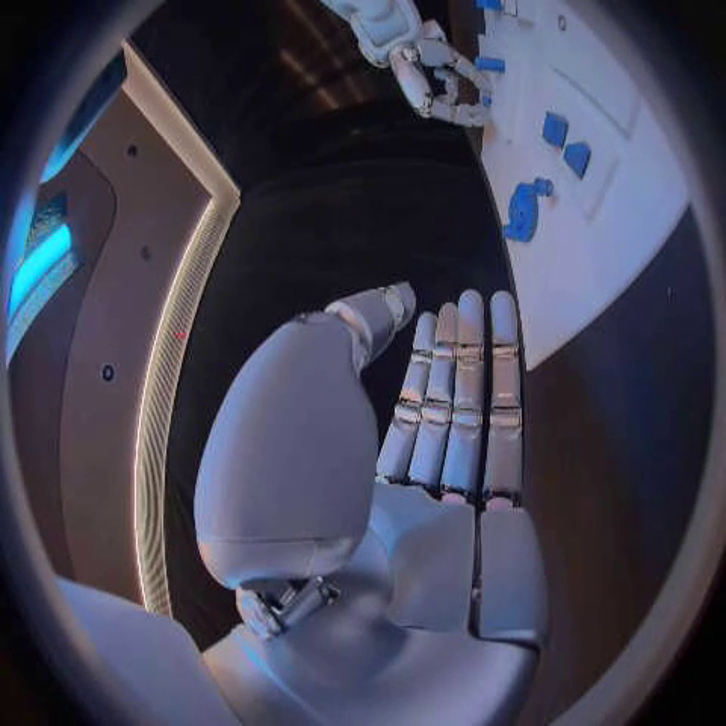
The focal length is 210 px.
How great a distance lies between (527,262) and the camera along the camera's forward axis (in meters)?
0.21

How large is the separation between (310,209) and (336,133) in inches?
21.21

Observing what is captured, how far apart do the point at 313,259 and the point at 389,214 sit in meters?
0.39

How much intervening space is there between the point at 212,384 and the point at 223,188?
1.42 metres

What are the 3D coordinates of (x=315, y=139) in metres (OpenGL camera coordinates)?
(-0.342, 1.238, -1.072)

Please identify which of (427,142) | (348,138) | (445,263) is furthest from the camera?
(348,138)

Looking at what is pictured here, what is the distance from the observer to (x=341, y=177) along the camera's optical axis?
39.85 inches

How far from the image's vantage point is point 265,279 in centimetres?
100.8

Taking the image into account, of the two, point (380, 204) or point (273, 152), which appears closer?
point (380, 204)

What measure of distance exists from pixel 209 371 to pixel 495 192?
1420 mm

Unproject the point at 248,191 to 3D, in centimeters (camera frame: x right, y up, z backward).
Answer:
(-103.4, 122.5, -140.8)

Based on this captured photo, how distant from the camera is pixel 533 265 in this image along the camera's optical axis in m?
0.20

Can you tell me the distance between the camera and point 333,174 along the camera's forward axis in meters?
1.04

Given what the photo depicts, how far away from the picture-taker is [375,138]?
1007mm

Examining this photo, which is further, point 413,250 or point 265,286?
point 265,286

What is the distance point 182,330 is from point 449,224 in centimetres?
175.3

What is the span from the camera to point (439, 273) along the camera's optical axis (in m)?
0.71

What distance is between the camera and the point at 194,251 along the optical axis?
1.19 m

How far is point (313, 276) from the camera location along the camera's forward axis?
0.89 metres

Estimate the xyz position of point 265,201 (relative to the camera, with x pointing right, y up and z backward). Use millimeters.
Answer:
(-737, 957, -1237)

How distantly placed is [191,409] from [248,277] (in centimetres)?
77.9

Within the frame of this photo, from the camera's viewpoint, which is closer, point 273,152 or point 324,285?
point 324,285

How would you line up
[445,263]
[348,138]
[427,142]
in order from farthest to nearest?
[348,138]
[427,142]
[445,263]
